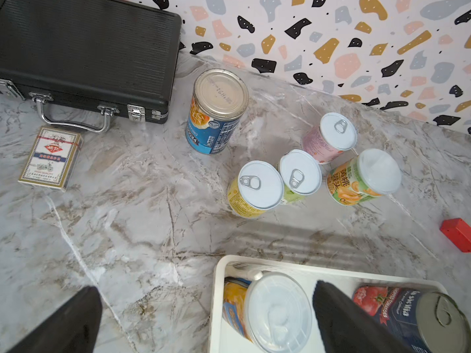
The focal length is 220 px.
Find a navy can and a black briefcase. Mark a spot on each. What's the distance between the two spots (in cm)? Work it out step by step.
Navy can: pixel (221, 93), depth ~ 32.8 cm
Black briefcase: pixel (71, 47), depth ~ 36.0 cm
Offset in the image plane ~ 25.4 cm
Depth offset = 36.0 - 32.8 = 3.2 cm
Distance = sqrt(offset in the image plane**2 + depth offset**2) = sqrt(25.4**2 + 3.2**2) = 25.6 cm
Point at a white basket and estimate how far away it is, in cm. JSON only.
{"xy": [229, 345], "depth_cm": 31.0}
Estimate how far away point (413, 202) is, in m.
0.47
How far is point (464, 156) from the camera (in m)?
0.55
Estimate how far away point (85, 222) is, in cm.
33.1
